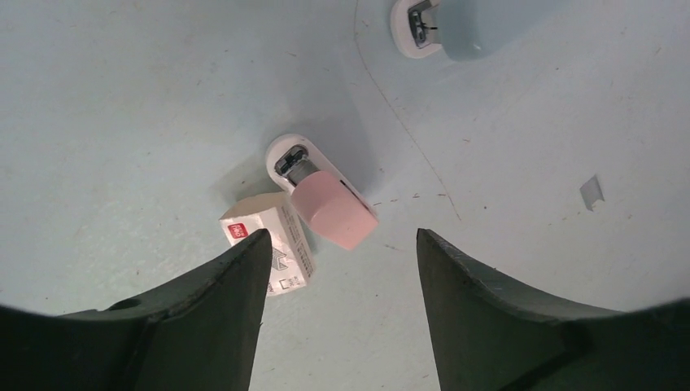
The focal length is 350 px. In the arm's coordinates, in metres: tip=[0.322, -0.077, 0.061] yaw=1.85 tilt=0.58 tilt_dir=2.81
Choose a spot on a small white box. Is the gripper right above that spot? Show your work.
Small white box: pixel (264, 211)
Where the gripper would land: (336, 229)
Gap right in the picture ≈ -0.028 m
Gap up in the picture ≈ 0.003 m
Picture right, in the arm's axes = (cos(yaw), sin(yaw)) = (cos(1.85), sin(1.85)) = (-0.276, 0.961)
Picture up, in the arm's axes = (-sin(yaw), cos(yaw)) = (-0.961, -0.276)
Move = gap right · picture right + gap up · picture up = -0.028 · (-0.276, 0.961) + 0.003 · (-0.961, -0.276) = (0.005, -0.028) m
New position = tip + move = (0.322, -0.077) + (0.005, -0.028) = (0.327, -0.105) m
Length of the move = √(0.005² + (-0.028)²) = 0.028 m
Lined up (within 0.02 m)? 0.028 ≥ 0.02, so no
